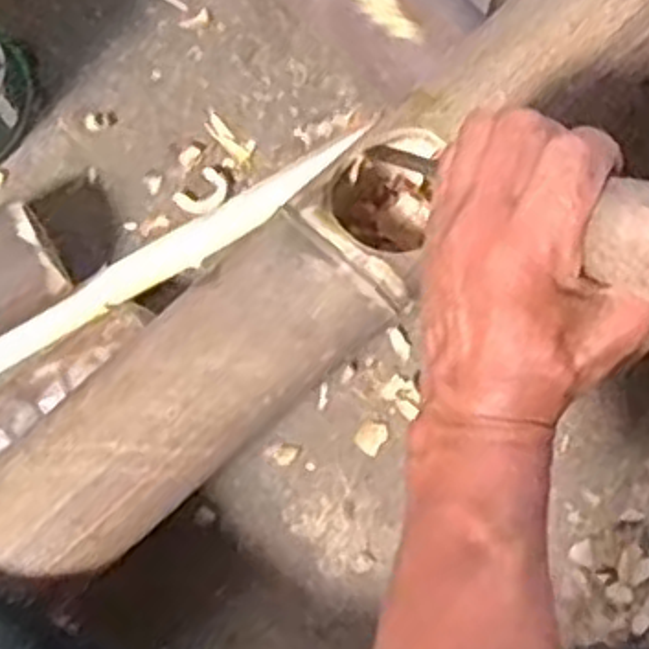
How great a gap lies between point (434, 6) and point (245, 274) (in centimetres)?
18.8

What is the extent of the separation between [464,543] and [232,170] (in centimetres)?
29.0

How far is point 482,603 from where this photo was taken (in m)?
0.387

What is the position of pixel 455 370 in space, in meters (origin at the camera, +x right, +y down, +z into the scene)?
(0.053, 0.018, 0.431)

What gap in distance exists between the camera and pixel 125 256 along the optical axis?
1.992ft

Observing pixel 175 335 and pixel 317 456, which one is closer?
pixel 175 335

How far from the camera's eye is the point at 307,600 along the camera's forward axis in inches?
23.22

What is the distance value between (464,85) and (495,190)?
0.118m

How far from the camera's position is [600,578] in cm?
59.0

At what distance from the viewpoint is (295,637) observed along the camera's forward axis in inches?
23.75

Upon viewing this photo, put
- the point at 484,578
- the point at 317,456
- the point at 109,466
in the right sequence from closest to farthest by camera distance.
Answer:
1. the point at 484,578
2. the point at 109,466
3. the point at 317,456

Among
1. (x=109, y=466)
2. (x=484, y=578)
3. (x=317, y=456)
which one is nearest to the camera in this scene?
(x=484, y=578)

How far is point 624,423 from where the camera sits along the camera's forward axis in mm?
605

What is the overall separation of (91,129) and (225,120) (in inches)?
3.10

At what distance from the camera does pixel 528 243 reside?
38.8cm

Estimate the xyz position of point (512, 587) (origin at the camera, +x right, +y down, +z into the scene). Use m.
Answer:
(0.067, 0.094, 0.390)

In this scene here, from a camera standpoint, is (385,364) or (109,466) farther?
(385,364)

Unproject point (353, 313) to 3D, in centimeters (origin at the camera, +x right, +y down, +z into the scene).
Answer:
(1.4, -0.6, 50.5)

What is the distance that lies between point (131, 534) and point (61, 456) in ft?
0.161

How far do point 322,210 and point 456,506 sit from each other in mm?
160

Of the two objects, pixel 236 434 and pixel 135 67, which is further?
pixel 135 67

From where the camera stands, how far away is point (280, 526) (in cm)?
59.3

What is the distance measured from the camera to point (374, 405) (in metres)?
0.602
